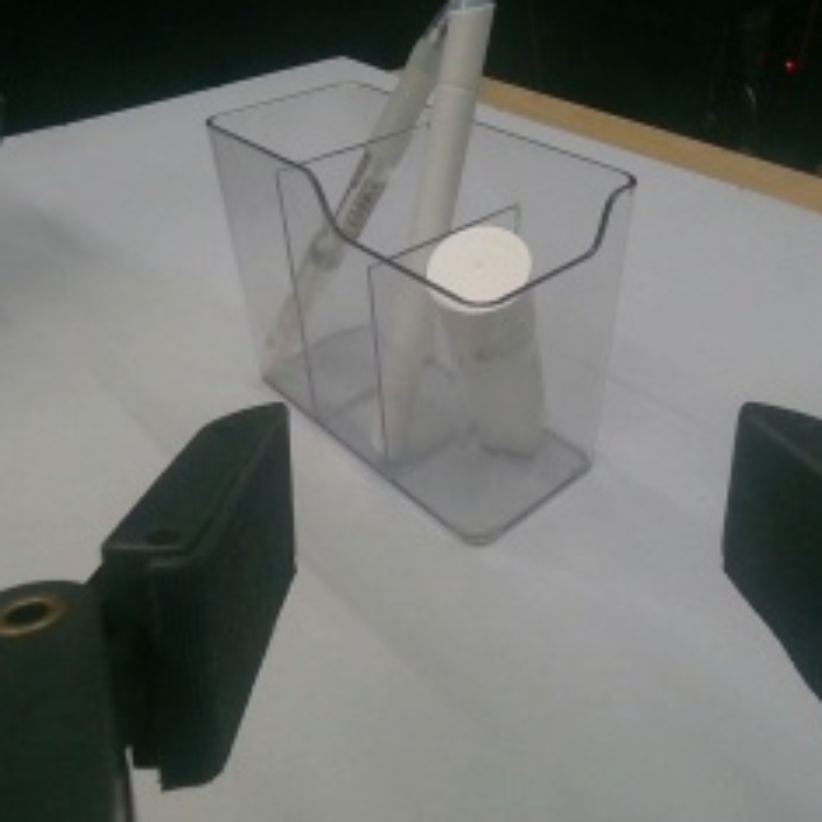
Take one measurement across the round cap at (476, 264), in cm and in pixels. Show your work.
True size ~ 2.7 cm
Opposite edges: (428, 264), (529, 264)
Apparent size = 529 - 428 = 101 px
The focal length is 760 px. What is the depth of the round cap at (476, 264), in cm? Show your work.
Distance = focal length * true size / apparent size = 760 * 2.7 / 101 = 20.3 cm
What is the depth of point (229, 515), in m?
0.072
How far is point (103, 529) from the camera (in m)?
0.241
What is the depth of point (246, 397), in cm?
29.5
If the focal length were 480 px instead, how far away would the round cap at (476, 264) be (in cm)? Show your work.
Distance = focal length * true size / apparent size = 480 * 2.7 / 101 = 12.8 cm
